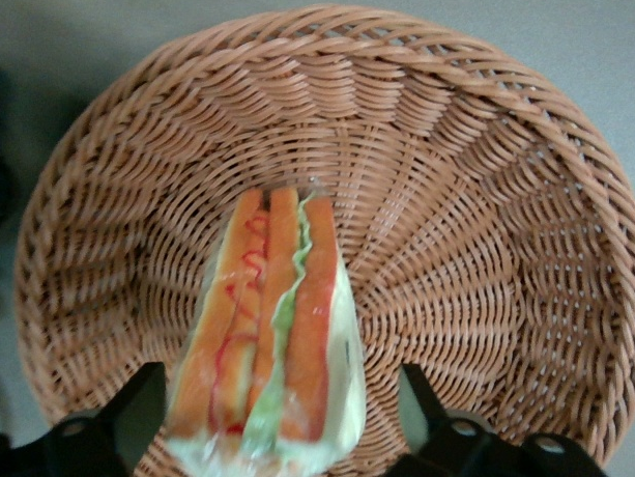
Is the sandwich at (270, 336) or the basket at (479, 247) the nearer one? Tell me briefly.
The sandwich is closer to the camera.

I'm wondering how far the sandwich at (270, 336) is from the basket at (479, 247). Tell me briefly.
Estimated: 13.1 cm.

How far away from the viewer does the surface at (488, 167) sit? Tell me briefly.
Maybe 18.7 cm.

If you measured from the camera, how much farther would the surface at (398, 453) be than the surface at (508, 6)? Tell me briefly.
5.5 cm more distance.

